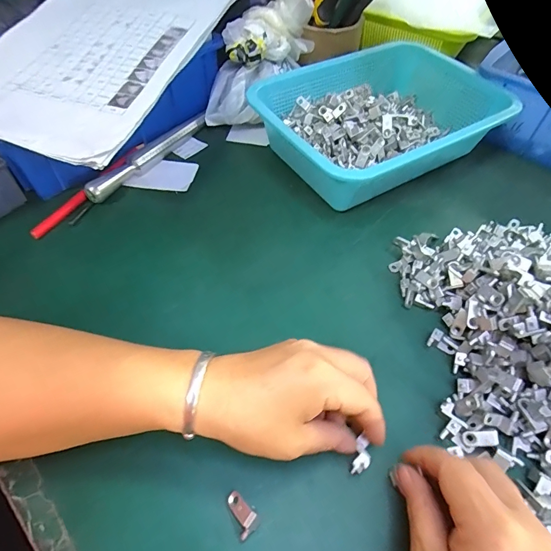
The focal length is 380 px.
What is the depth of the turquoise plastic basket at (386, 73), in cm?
44.0
